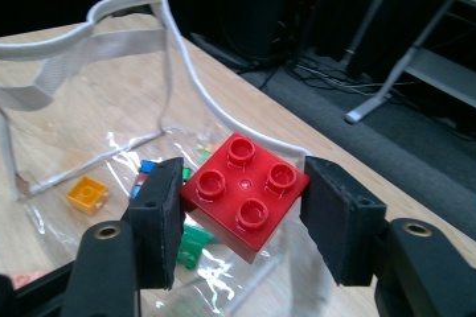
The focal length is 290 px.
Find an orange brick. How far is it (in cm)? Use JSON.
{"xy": [86, 193], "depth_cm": 32.2}
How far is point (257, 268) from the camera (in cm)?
31.6
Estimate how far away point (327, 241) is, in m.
0.081
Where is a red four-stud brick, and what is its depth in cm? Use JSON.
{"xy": [243, 192], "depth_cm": 8.9}
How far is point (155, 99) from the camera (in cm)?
37.6
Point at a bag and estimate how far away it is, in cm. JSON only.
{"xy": [24, 99], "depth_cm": 20.2}
